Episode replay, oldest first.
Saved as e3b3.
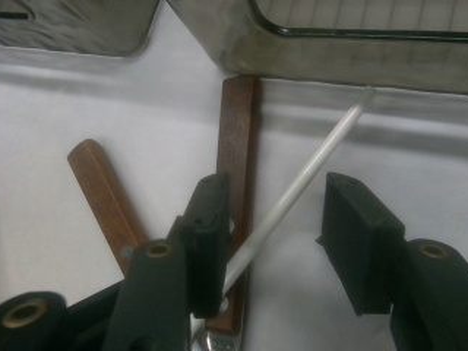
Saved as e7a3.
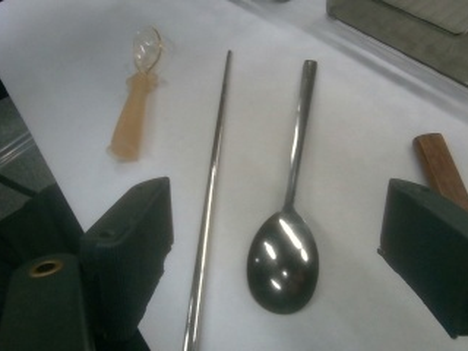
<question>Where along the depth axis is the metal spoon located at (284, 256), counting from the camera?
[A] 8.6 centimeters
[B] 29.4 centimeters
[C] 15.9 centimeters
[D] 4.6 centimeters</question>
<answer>[C] 15.9 centimeters</answer>
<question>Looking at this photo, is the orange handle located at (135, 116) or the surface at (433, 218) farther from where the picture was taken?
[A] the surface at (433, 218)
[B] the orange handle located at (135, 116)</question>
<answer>[B] the orange handle located at (135, 116)</answer>
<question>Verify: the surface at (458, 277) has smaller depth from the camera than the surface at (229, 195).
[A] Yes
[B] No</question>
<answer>[A] Yes</answer>
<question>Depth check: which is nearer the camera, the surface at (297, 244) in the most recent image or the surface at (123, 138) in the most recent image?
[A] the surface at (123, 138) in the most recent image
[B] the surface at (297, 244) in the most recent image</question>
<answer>[B] the surface at (297, 244) in the most recent image</answer>
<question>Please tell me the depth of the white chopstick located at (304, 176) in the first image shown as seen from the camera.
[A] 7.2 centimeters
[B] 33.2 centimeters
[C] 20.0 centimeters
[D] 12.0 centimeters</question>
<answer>[D] 12.0 centimeters</answer>
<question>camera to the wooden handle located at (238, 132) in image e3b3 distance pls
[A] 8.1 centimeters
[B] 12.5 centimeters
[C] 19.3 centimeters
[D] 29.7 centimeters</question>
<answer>[B] 12.5 centimeters</answer>
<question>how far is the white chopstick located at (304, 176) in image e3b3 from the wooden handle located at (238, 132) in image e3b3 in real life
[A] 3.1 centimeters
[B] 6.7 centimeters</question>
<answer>[A] 3.1 centimeters</answer>
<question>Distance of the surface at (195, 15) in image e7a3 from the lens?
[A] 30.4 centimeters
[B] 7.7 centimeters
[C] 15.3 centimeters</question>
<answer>[A] 30.4 centimeters</answer>
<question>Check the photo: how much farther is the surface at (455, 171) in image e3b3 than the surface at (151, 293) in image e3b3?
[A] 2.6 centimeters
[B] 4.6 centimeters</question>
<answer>[B] 4.6 centimeters</answer>
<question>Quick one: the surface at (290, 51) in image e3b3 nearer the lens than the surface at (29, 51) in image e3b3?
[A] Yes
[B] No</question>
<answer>[A] Yes</answer>
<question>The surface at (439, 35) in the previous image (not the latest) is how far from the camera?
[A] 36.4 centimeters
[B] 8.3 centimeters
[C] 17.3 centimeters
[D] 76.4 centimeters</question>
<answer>[B] 8.3 centimeters</answer>
